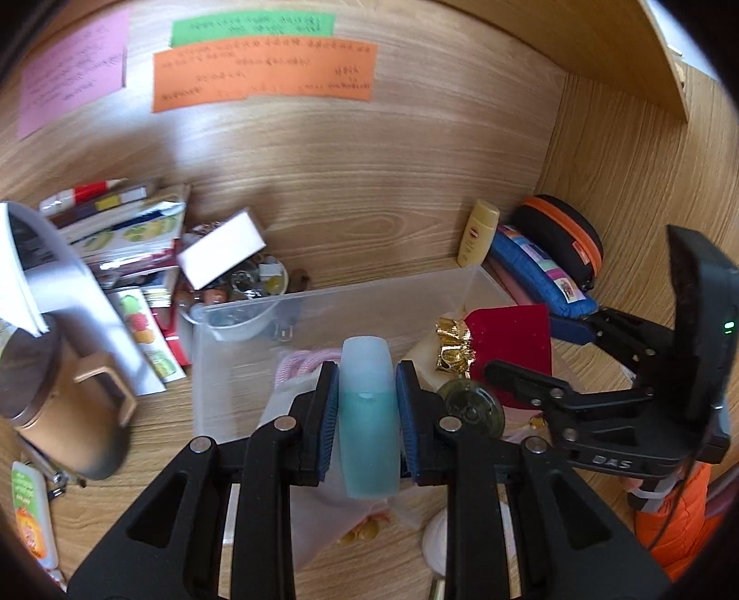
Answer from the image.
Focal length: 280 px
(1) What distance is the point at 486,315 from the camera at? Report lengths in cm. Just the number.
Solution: 19.4
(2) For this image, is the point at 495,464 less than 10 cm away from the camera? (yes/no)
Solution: Yes
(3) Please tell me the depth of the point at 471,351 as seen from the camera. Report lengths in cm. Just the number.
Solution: 17.8
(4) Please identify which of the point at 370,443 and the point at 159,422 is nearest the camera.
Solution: point at 370,443
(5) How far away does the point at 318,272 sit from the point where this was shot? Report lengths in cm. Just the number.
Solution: 34.5
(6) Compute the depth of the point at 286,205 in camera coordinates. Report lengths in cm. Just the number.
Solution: 27.6
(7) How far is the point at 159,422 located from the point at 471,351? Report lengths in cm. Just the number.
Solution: 25.8
